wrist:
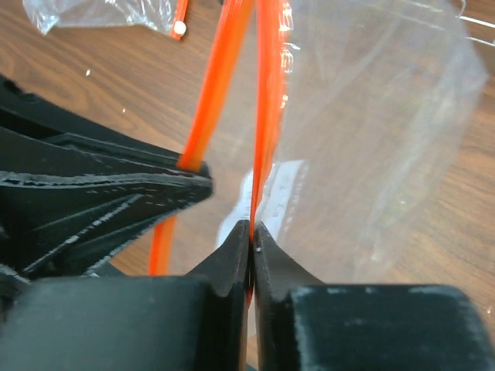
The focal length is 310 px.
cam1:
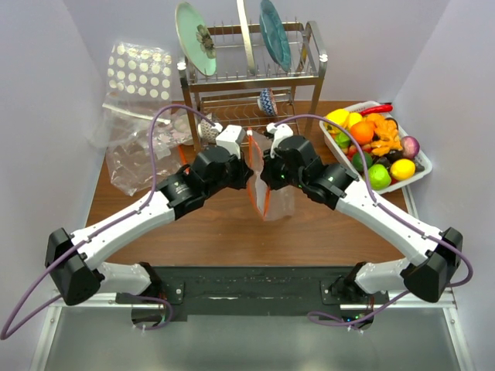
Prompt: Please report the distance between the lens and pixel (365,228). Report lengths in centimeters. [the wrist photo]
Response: 35.2 centimeters

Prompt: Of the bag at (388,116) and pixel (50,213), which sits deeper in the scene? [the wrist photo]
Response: The bag at (388,116)

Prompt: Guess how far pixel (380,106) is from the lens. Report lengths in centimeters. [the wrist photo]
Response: 35.5 centimeters

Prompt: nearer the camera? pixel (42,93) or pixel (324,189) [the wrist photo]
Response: Pixel (324,189)

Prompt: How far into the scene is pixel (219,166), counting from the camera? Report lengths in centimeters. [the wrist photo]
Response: 39.4 centimeters

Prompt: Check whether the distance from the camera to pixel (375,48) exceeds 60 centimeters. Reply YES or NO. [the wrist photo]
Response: NO

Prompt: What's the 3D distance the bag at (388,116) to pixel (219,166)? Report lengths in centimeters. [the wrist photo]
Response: 21.2 centimeters

